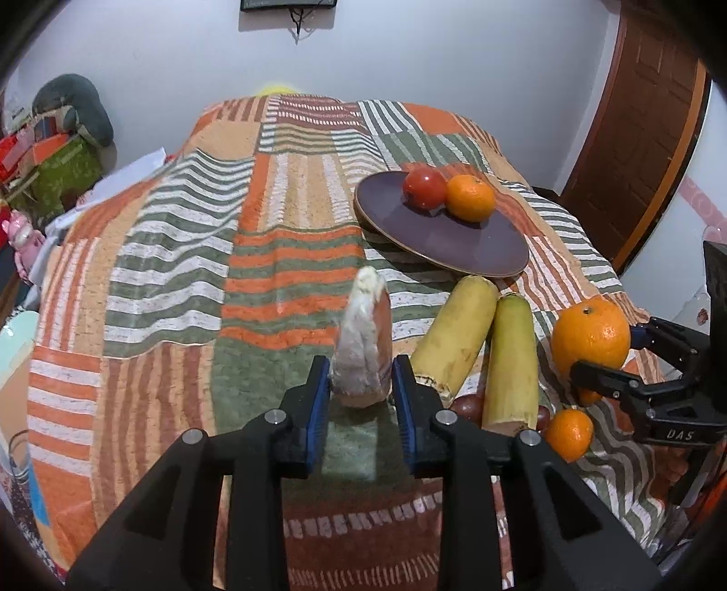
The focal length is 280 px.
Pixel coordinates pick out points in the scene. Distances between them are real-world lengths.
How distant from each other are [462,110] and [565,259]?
4.513 feet

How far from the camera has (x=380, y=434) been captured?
138 mm

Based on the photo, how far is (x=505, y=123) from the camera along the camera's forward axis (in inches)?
52.27

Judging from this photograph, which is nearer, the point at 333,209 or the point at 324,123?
the point at 333,209

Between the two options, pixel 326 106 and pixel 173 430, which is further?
pixel 326 106

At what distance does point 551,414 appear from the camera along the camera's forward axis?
0.15 m

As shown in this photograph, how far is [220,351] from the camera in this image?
0.479 ft

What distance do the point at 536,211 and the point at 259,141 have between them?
44.9 cm

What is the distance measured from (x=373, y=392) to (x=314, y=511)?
6.3 cm

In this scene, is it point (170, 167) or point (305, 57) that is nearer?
point (170, 167)

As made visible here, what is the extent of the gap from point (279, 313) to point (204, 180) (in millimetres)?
209

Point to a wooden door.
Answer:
[636,137]

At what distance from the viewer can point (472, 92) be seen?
1.15 meters

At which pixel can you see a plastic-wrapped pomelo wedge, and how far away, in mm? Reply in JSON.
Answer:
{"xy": [366, 346], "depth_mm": 103}

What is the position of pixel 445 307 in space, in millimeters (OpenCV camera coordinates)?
(55, 10, 185)

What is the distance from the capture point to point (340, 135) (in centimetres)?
42.1

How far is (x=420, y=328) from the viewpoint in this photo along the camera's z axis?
195mm

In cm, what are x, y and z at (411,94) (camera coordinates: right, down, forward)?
(23.5, -99.6, 113.0)

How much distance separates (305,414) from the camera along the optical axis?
0.263ft
